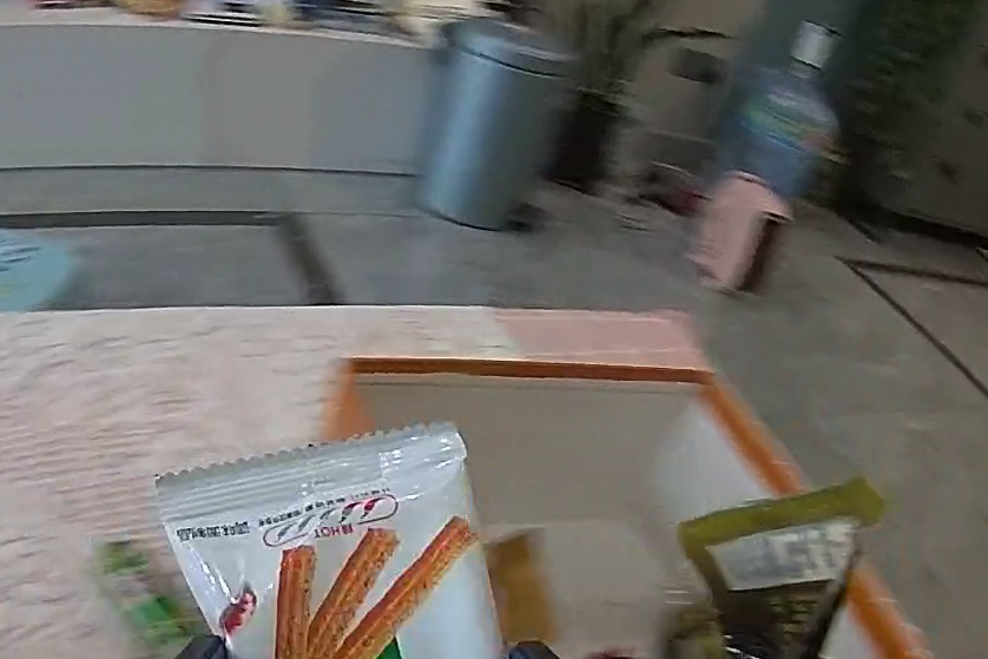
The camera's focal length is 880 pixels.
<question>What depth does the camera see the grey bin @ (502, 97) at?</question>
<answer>That's 156.9 cm.</answer>
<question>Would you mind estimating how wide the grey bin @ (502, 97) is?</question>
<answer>It's about 25.0 cm across.</answer>
